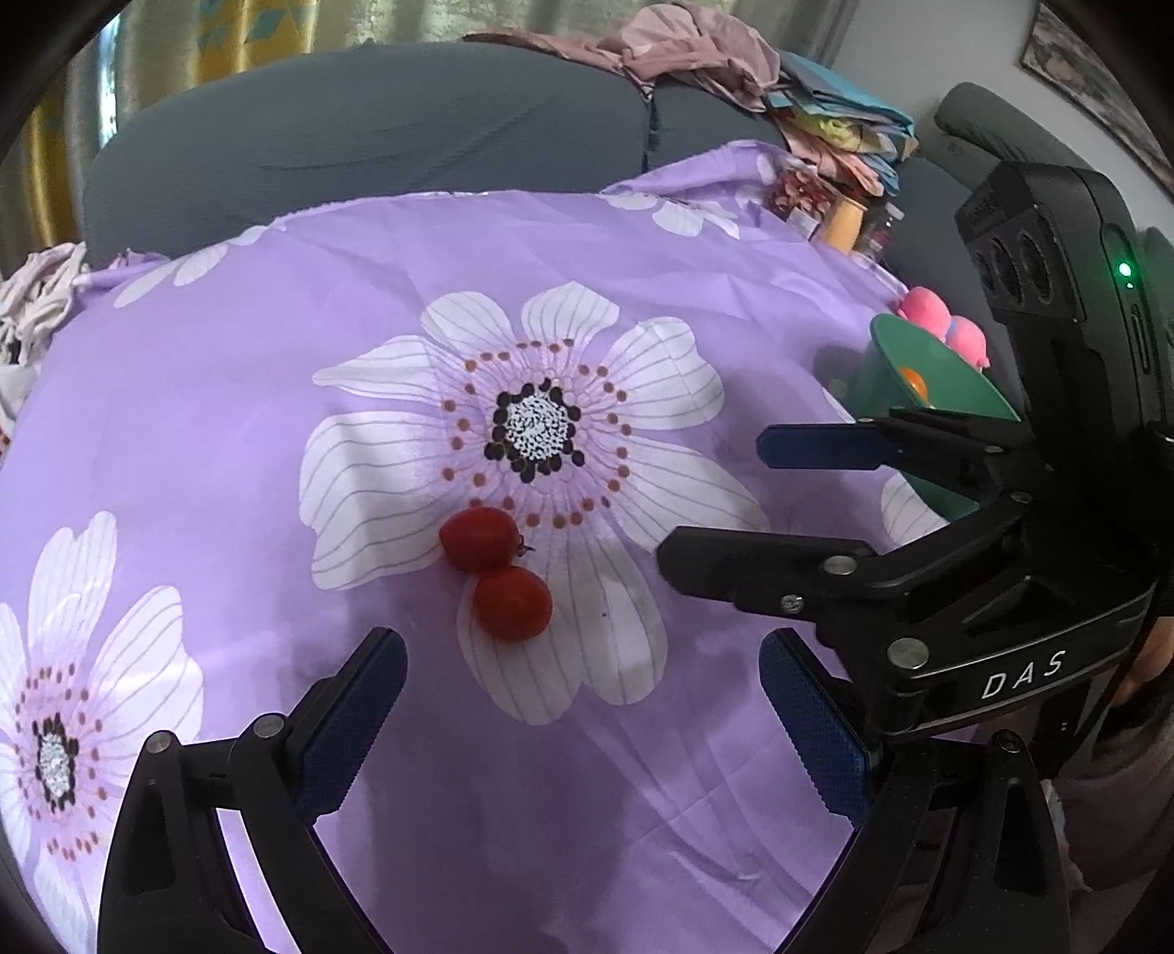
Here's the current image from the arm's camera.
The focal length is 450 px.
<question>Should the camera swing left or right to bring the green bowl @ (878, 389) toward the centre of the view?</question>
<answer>right</answer>
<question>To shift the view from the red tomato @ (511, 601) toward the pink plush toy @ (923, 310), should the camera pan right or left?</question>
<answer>right</answer>
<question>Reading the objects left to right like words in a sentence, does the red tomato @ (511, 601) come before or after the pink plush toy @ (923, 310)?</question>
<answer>before</answer>
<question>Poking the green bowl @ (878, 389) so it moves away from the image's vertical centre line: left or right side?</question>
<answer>left</answer>
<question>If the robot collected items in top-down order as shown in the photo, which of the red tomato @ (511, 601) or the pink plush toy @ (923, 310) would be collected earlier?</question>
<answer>the pink plush toy</answer>
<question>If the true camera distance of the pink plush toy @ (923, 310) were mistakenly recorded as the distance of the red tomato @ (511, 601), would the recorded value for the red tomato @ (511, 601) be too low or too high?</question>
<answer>too high</answer>
